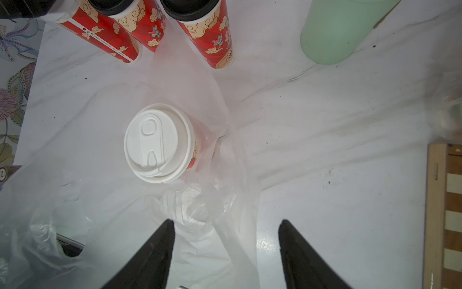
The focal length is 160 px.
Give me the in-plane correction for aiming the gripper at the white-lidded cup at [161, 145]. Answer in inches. left 2.8; up 0.1
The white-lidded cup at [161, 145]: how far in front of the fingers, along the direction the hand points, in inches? 3.7
